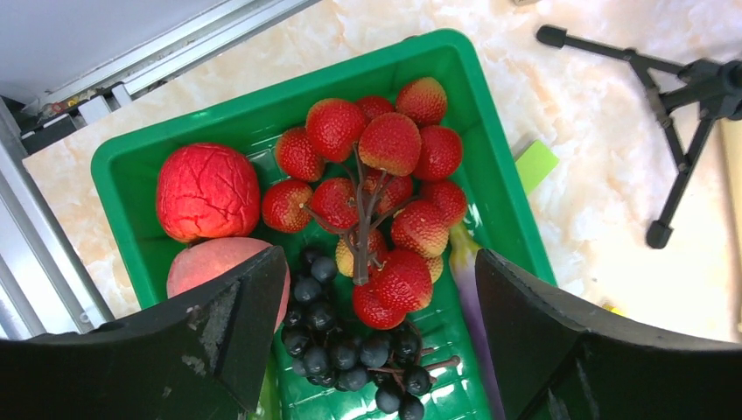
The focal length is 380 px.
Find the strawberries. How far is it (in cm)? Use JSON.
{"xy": [385, 145], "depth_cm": 22.2}
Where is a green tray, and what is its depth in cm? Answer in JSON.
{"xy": [491, 175], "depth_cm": 25.2}
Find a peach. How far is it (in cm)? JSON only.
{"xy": [219, 262], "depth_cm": 21.8}
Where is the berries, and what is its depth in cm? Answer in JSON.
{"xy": [350, 360], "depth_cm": 23.6}
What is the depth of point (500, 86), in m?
0.303
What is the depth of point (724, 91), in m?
0.242
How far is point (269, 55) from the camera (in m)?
0.294
